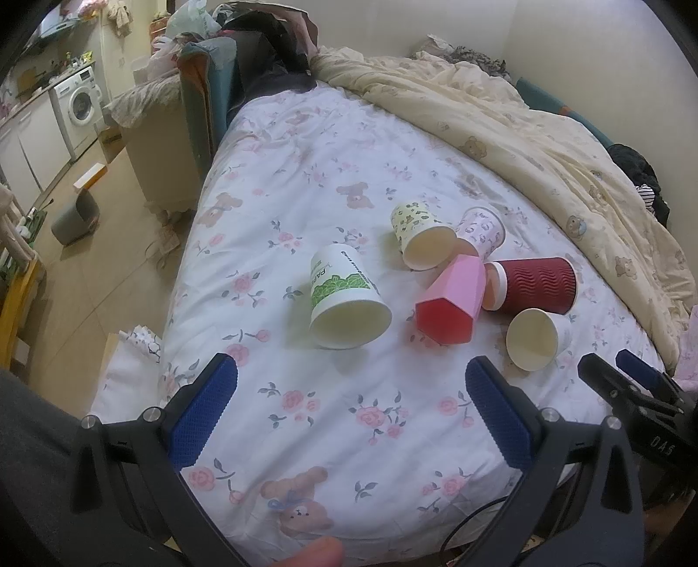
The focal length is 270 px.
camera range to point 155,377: 46cm
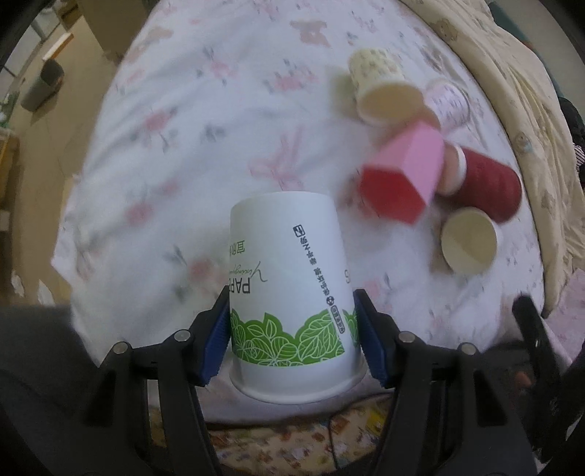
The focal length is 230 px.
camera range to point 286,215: 9cm
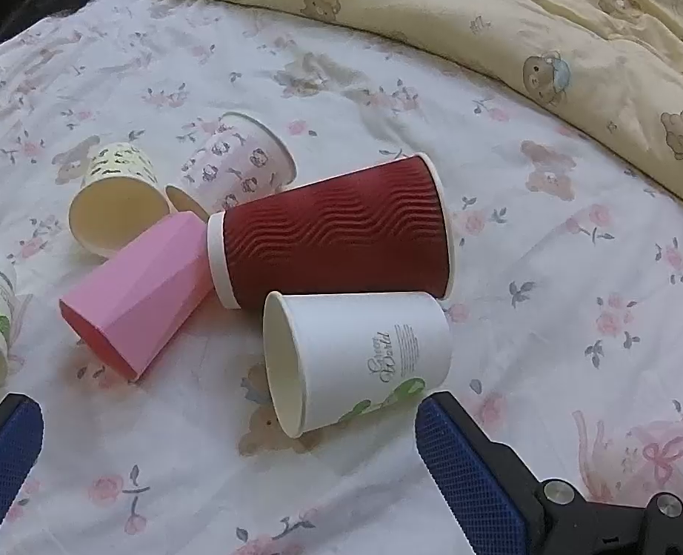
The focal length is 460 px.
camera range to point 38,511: 18cm
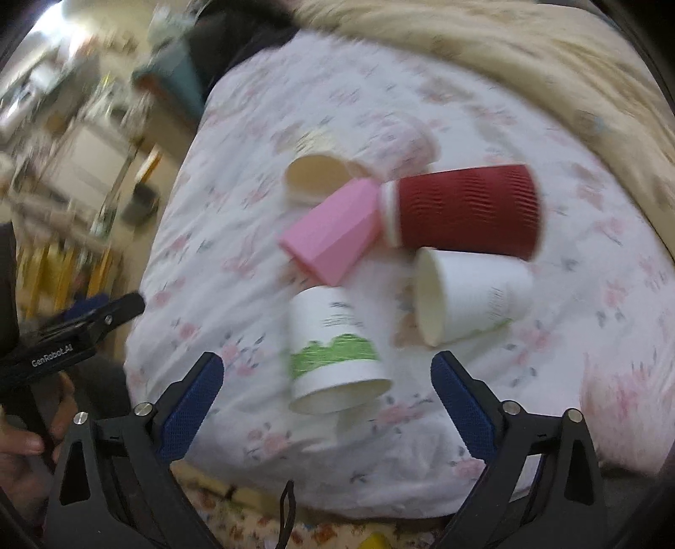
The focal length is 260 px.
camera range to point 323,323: 17cm
